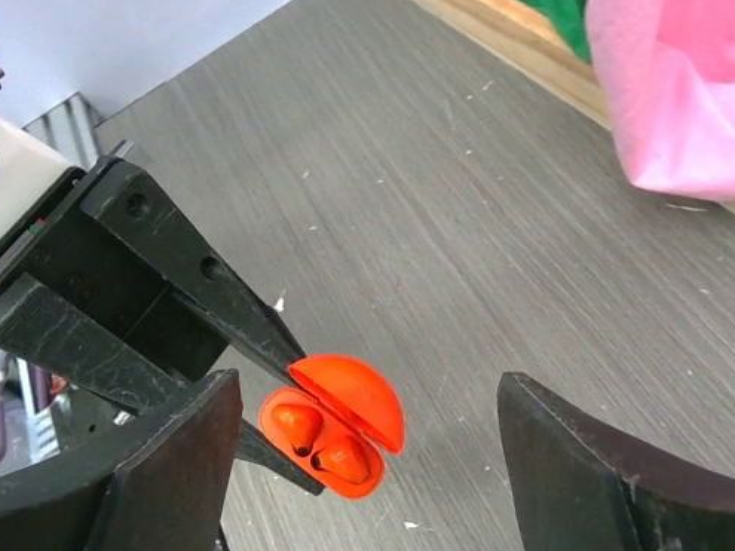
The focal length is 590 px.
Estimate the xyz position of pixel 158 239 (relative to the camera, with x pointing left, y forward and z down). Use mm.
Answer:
(68, 192, -11)

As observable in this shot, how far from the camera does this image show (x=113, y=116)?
2.063 ft

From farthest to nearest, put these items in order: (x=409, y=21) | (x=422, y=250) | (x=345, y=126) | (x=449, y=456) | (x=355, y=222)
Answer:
(x=409, y=21)
(x=345, y=126)
(x=355, y=222)
(x=422, y=250)
(x=449, y=456)

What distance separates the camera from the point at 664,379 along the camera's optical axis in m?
0.34

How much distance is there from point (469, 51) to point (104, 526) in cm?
50.1

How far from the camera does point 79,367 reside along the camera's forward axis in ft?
0.60

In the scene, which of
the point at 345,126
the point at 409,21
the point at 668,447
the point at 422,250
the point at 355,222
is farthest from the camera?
the point at 409,21

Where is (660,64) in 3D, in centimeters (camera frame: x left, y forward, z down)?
(-16.3, 32.6, -11.7)

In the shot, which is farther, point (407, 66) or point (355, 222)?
point (407, 66)

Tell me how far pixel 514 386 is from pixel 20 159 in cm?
16.1

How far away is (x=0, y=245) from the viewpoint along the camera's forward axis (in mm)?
183

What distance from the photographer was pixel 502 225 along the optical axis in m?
0.42

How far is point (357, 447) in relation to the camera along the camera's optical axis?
19.2cm

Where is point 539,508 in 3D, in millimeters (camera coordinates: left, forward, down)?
(-34, 110, 46)

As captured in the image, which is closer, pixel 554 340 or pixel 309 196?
pixel 554 340

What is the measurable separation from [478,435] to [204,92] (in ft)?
1.44

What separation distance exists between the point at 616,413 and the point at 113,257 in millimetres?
283

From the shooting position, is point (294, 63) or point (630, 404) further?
point (294, 63)

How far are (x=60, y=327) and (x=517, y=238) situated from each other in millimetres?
309

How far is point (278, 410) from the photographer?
19.6 cm

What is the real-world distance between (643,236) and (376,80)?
27.0 centimetres

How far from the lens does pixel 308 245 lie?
46.5 centimetres

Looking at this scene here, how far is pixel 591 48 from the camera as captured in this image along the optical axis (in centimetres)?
28.5
